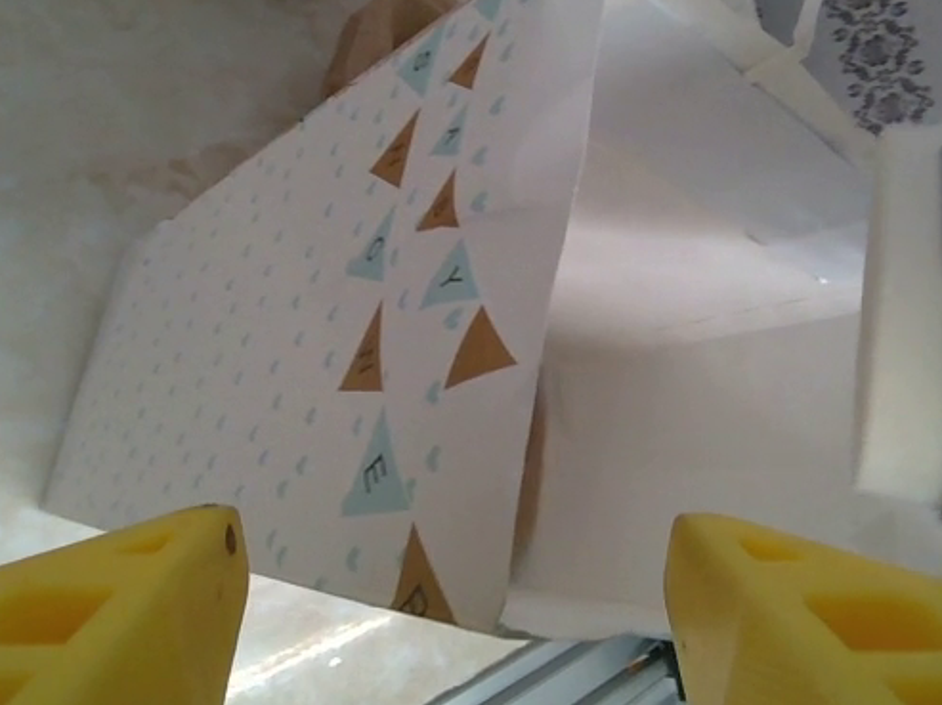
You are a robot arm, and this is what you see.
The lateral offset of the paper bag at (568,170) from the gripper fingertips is 1.5 cm right.
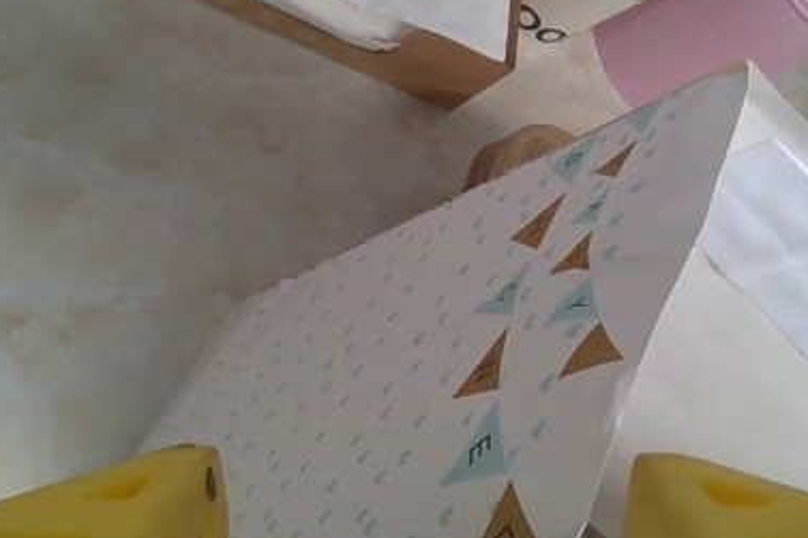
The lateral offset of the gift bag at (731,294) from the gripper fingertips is 8.8 cm right.
